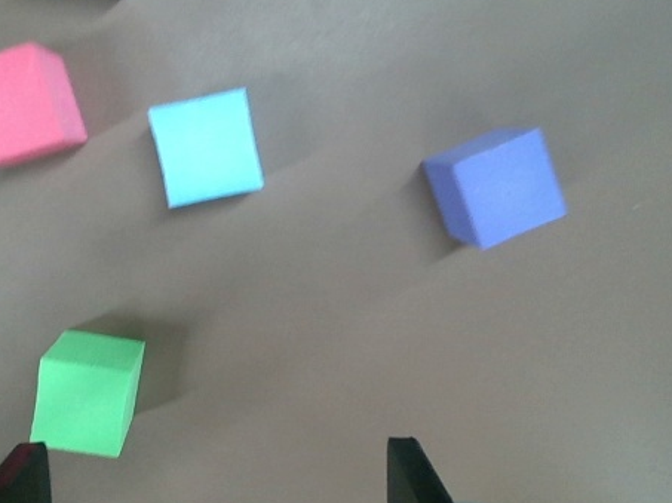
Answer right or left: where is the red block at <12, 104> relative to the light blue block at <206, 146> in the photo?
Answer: left
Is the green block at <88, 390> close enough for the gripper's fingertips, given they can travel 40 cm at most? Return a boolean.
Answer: True
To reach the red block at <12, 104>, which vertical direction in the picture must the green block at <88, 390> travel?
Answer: up
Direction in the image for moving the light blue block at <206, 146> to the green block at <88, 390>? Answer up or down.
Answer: down
